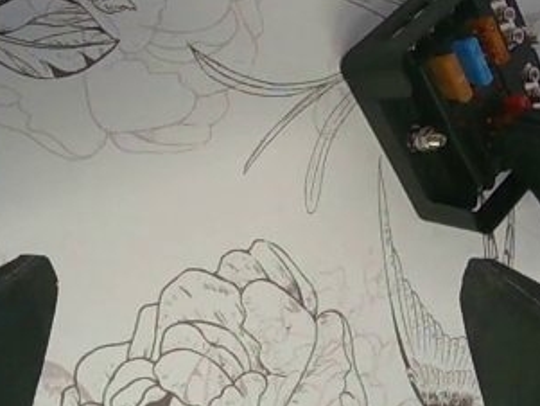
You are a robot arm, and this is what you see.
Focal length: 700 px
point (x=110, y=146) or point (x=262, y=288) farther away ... Point (x=262, y=288)
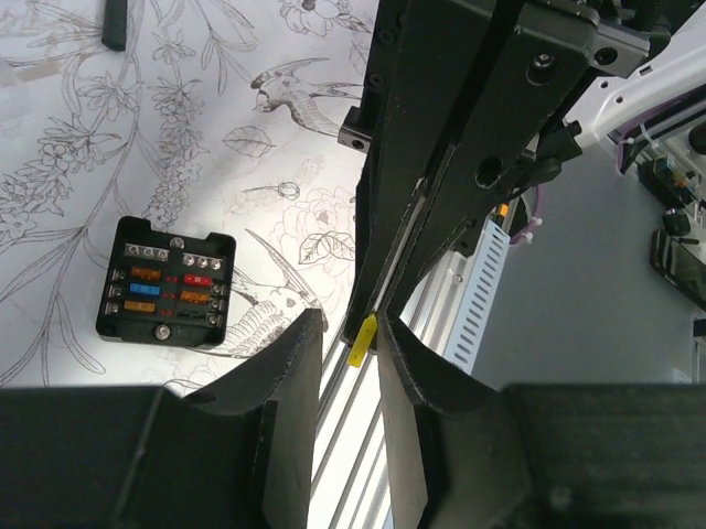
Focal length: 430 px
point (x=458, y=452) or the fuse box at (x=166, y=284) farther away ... The fuse box at (x=166, y=284)
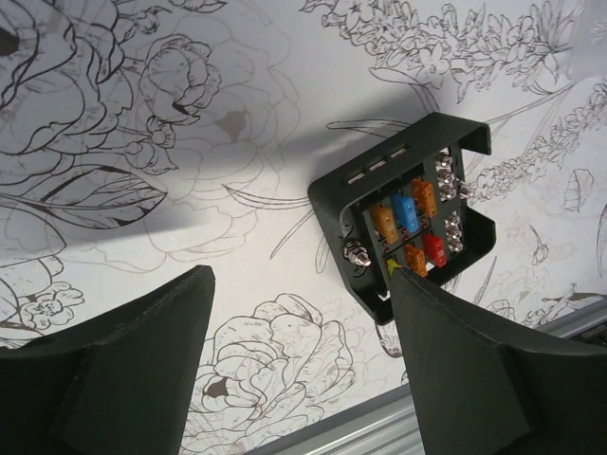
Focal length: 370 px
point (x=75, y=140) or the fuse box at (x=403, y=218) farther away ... The fuse box at (x=403, y=218)
